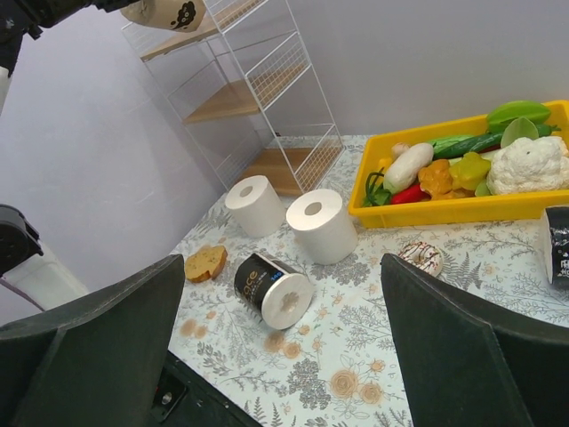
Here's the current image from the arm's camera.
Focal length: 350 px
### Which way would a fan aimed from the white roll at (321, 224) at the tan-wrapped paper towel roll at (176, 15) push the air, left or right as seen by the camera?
left

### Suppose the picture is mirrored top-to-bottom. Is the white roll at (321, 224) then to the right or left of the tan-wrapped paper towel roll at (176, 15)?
right

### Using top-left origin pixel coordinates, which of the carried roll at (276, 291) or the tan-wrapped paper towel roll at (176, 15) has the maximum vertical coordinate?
the carried roll

